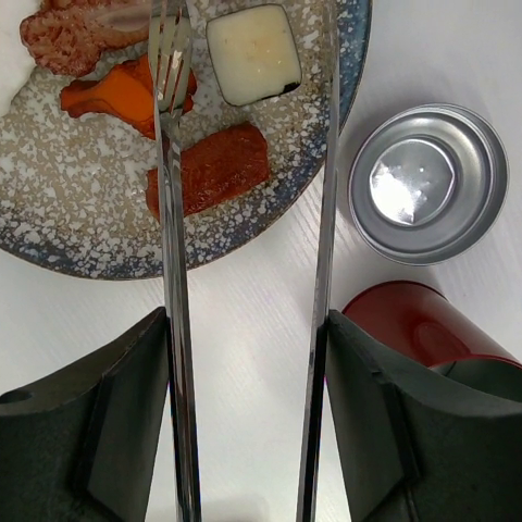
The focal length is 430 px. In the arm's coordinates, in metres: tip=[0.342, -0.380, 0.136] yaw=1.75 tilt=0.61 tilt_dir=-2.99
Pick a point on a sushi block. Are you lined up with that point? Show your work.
Sushi block: pixel (253, 52)
Where the gripper would land if lowered straight down: (247, 247)
Offset right in the picture ≈ 0.002 m
Offset up in the picture ≈ 0.105 m
Picture right, in the arm's axes = (cos(yaw), sin(yaw)) = (cos(1.75), sin(1.75)) = (-0.178, 0.984)
Picture up, in the arm's axes = (-sin(yaw), cos(yaw)) = (-0.984, -0.178)
Move = offset right · picture right + offset up · picture up = 0.002 · (-0.178, 0.984) + 0.105 · (-0.984, -0.178) = (-0.104, -0.017) m
New position = tip + move = (0.342, -0.380) + (-0.104, -0.017) = (0.238, -0.397) m
Distance to move = √((-0.104)² + (-0.017)²) = 0.105 m
Lined up (within 0.02 m)? 0.105 ≥ 0.02, so no
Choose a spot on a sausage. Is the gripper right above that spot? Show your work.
Sausage: pixel (210, 169)
Where the gripper would land if lowered straight down: (247, 247)
Offset right in the picture ≈ -0.021 m
Offset up in the picture ≈ 0.048 m
Picture right, in the arm's axes = (cos(yaw), sin(yaw)) = (cos(1.75), sin(1.75)) = (-0.178, 0.984)
Picture up, in the arm's axes = (-sin(yaw), cos(yaw)) = (-0.984, -0.178)
Move = offset right · picture right + offset up · picture up = -0.021 · (-0.178, 0.984) + 0.048 · (-0.984, -0.178) = (-0.043, -0.029) m
New position = tip + move = (0.342, -0.380) + (-0.043, -0.029) = (0.299, -0.409) m
Distance to move = √((-0.043)² + (-0.029)²) = 0.052 m
Lined up (within 0.02 m)? 0.052 ≥ 0.02, so no
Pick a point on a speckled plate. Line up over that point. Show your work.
Speckled plate: pixel (35, 208)
Where the gripper would land if lowered straight down: (247, 247)
Offset right in the picture ≈ -0.126 m
Offset up in the picture ≈ 0.024 m
Picture right, in the arm's axes = (cos(yaw), sin(yaw)) = (cos(1.75), sin(1.75)) = (-0.178, 0.984)
Picture up, in the arm's axes = (-sin(yaw), cos(yaw)) = (-0.984, -0.178)
Move = offset right · picture right + offset up · picture up = -0.126 · (-0.178, 0.984) + 0.024 · (-0.984, -0.178) = (-0.001, -0.128) m
New position = tip + move = (0.342, -0.380) + (-0.001, -0.128) = (0.341, -0.508) m
Distance to move = √((-0.001)² + (-0.128)²) = 0.128 m
Lined up before the move (within 0.02 m)? 0.128 ≥ 0.02, so no
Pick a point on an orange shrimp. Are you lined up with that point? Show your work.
Orange shrimp: pixel (117, 92)
Where the gripper would land if lowered straight down: (247, 247)
Offset right in the picture ≈ -0.065 m
Offset up in the picture ≈ 0.086 m
Picture right, in the arm's axes = (cos(yaw), sin(yaw)) = (cos(1.75), sin(1.75)) = (-0.178, 0.984)
Picture up, in the arm's axes = (-sin(yaw), cos(yaw)) = (-0.984, -0.178)
Move = offset right · picture right + offset up · picture up = -0.065 · (-0.178, 0.984) + 0.086 · (-0.984, -0.178) = (-0.073, -0.079) m
New position = tip + move = (0.342, -0.380) + (-0.073, -0.079) = (0.269, -0.459) m
Distance to move = √((-0.073)² + (-0.079)²) = 0.108 m
Lined up (within 0.02 m)? 0.108 ≥ 0.02, so no
